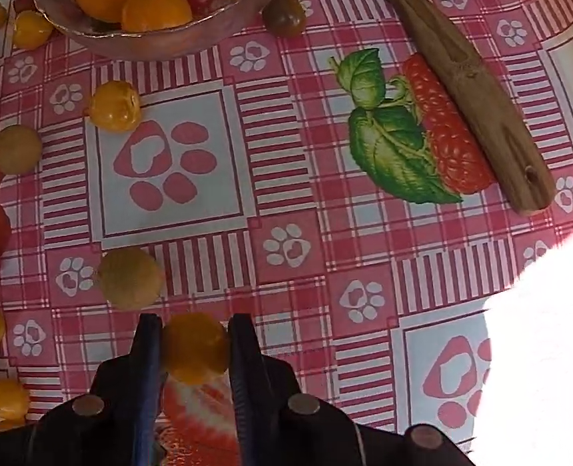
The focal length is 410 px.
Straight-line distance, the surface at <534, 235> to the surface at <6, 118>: 11.3 inches.
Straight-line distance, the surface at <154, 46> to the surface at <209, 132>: 1.9 inches.
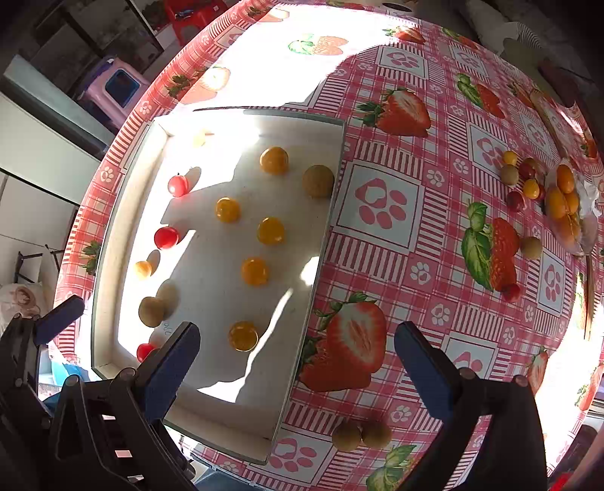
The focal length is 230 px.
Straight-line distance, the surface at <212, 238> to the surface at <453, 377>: 7.7 inches.
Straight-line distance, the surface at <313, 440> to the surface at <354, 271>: 6.2 inches.
